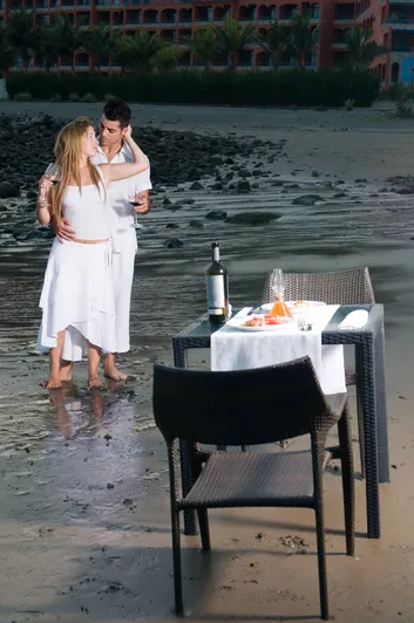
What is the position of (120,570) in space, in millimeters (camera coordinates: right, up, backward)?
(-329, -986, -5299)

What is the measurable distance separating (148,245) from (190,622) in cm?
1250

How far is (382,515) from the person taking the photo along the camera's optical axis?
5.85 m

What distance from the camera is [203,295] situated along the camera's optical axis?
12.2 metres

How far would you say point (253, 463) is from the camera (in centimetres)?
543

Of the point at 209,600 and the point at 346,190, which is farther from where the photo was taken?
the point at 346,190

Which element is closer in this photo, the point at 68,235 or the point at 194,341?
the point at 194,341

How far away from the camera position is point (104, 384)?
8667mm

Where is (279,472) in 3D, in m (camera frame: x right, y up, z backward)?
(0.27, -0.60, -5.21)

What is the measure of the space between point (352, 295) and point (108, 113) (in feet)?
7.75

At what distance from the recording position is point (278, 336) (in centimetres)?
551

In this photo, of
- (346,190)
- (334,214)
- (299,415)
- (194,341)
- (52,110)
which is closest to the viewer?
(299,415)

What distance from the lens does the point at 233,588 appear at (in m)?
5.08

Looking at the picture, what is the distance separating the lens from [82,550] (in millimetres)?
5525

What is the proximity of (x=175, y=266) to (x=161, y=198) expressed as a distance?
999 cm

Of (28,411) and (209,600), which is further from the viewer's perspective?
(28,411)

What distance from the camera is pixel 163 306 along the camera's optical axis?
1177cm

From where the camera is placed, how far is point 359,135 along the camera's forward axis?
41472 mm

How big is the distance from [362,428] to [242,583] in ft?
3.71

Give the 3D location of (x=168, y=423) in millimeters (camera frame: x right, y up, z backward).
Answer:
(-133, -384, -4787)

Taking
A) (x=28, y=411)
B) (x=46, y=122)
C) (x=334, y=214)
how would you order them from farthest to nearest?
1. (x=46, y=122)
2. (x=334, y=214)
3. (x=28, y=411)

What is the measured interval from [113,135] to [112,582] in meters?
3.95

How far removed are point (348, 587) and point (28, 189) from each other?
23.7 metres
